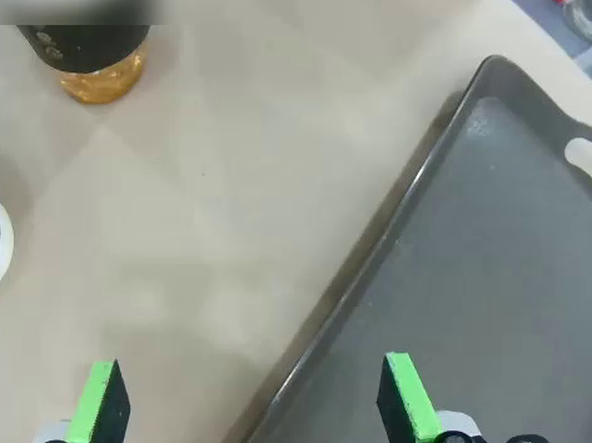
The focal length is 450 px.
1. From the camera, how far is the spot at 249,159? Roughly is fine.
Close to 26 centimetres.
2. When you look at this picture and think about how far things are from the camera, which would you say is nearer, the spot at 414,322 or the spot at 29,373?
That's the spot at 29,373.
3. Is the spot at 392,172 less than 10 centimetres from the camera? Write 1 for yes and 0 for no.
0
